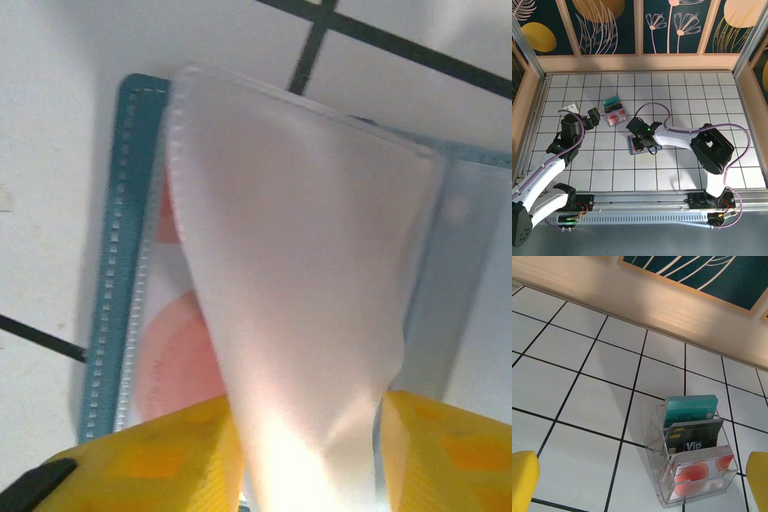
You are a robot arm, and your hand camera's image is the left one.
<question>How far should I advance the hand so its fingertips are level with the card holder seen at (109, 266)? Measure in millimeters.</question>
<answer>22 mm</answer>
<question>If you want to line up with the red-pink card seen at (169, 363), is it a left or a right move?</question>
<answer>Left</answer>
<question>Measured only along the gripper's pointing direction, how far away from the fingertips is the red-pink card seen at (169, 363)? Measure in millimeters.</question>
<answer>14 mm</answer>
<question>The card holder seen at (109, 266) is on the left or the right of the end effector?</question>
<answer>Left</answer>
